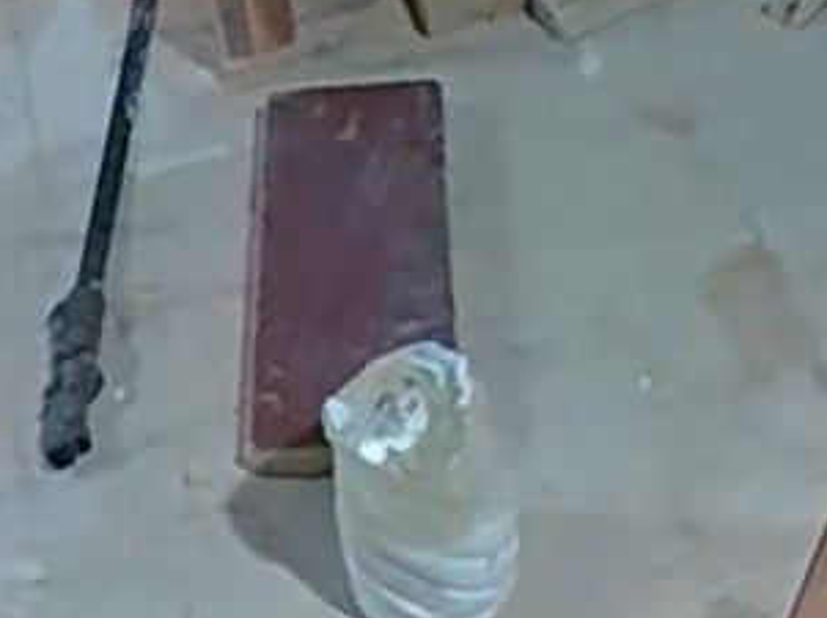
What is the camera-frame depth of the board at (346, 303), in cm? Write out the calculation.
Edge pixels: (324, 87), (324, 474)
Actual size across the view: about 17.1 cm
Size in pixels = 474 - 87 = 387 px
Focal length: about 1600 px
Distance = focal length * actual size / size in pixels = 1600 * 17.1 / 387 = 70.7 cm
